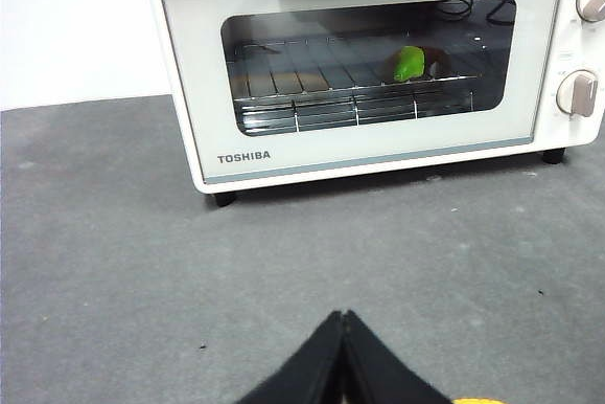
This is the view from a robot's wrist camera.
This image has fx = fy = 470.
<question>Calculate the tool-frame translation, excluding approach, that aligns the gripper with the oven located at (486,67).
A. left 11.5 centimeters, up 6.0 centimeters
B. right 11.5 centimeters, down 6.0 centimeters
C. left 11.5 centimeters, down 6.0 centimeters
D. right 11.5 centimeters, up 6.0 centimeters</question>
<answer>D</answer>
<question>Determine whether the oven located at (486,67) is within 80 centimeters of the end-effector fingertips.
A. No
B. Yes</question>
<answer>B</answer>
